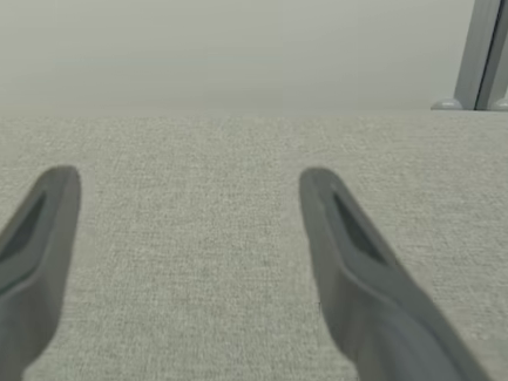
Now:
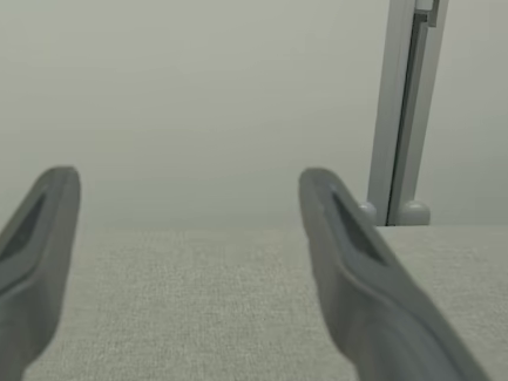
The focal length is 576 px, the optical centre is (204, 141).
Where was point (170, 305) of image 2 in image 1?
[275, 166]
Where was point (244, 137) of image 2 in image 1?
[329, 26]
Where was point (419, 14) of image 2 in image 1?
out of view
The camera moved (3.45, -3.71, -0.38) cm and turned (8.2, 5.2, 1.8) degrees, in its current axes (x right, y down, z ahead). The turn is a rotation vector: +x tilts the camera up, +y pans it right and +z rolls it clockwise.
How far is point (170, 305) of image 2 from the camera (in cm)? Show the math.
Same point in image 1: (275, 166)
Lens distortion: small
With the camera's turn undone = (275, 166) rotated by (-8.2, -5.2, -1.8) degrees = (225, 248)
Parallax in y = 248 - 305 = -57 px
Pixels from centre = 248 - 141 = 107 px
Depth = (focal length · move down - pixels from centre · move ahead) / parallax = (576 · (-3.71) - 107 · (-0.38)) / (-57) = (-2136.96 - (-40.66)) / (-57) = -2096.3 / (-57) = 36.8 cm
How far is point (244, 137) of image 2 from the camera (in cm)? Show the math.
Same point in image 1: (329, 26)
Lens distortion: small
With the camera's turn undone = (329, 26) rotated by (-8.2, -5.2, -1.8) degrees = (271, 108)
Parallax in y = 108 - 137 = -29 px
Pixels from centre = 108 - 141 = -33 px
Depth = (focal length · move down - pixels from centre · move ahead) / parallax = (576 · (-3.71) - (-33) · (-0.38)) / (-29) = (-2136.96 - 12.54) / (-29) = -2149.5 / (-29) = 74.1 cm
